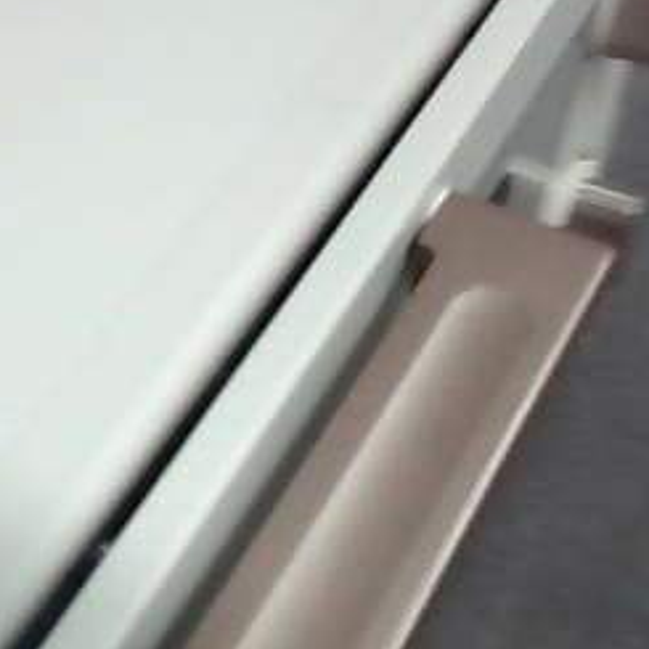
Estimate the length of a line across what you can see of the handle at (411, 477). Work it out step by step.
Physical span ≈ 2.1 cm
Opposite edges: (327, 428), (474, 513)
Span in the image = sqrt((474 - 327)^2 + (513 - 428)^2) = 170 px
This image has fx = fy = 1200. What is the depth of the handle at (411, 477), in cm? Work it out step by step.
Distance = focal length * physical span / span in the image = 1200 * 2.1 / 170 = 14.8 cm
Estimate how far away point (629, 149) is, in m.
0.439
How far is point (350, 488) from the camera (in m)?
0.145
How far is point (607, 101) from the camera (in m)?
0.281
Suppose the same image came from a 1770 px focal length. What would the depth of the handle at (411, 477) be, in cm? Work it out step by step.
Distance = focal length * physical span / span in the image = 1770 * 2.1 / 170 = 21.9 cm
